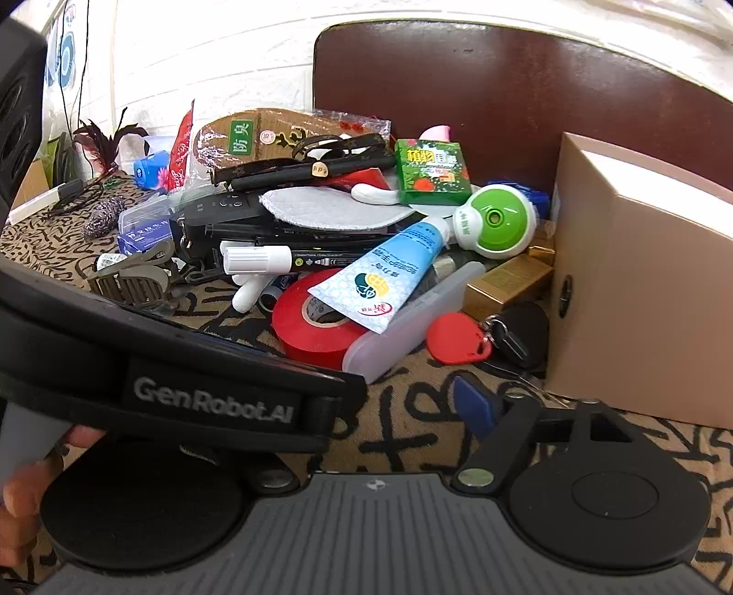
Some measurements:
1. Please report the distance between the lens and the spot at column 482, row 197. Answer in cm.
26.3 cm
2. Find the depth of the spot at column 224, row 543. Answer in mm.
37 mm
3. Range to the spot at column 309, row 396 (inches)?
3.3 in
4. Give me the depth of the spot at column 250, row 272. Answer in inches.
8.0 in
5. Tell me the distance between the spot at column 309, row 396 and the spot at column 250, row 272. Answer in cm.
14.1 cm
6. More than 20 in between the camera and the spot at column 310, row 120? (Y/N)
N
